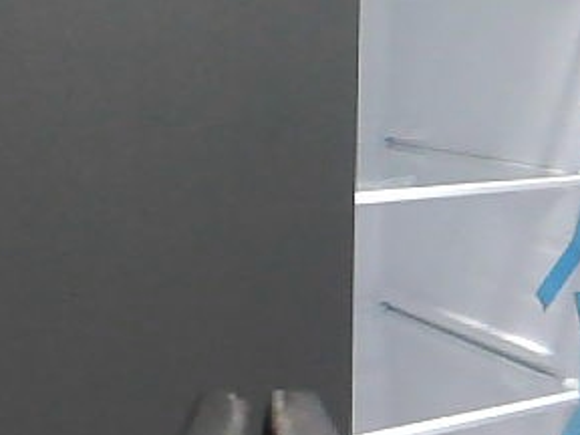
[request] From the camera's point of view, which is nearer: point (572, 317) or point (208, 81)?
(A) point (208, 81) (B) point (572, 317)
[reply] (A) point (208, 81)
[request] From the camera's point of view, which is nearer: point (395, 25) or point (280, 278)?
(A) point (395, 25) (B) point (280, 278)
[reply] (B) point (280, 278)
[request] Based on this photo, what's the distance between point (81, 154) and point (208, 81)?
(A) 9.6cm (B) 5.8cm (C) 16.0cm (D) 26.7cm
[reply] (A) 9.6cm
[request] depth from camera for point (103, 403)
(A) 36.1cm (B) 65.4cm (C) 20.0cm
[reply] (B) 65.4cm
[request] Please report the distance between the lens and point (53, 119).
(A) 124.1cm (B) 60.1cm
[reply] (B) 60.1cm
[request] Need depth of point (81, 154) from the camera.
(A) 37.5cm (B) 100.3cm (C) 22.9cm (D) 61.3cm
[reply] (D) 61.3cm
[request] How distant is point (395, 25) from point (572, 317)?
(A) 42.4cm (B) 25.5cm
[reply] (A) 42.4cm
